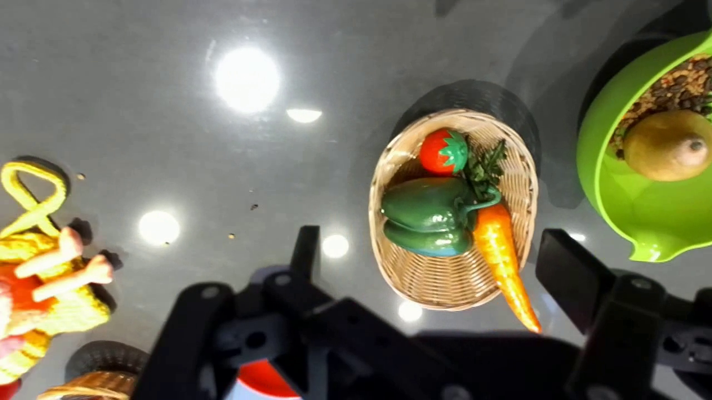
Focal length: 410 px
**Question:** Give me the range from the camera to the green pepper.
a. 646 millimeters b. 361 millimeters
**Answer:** b

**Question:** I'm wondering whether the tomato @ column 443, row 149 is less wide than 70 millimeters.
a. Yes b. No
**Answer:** a

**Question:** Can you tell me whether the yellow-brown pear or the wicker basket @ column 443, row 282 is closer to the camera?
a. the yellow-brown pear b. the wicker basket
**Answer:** a

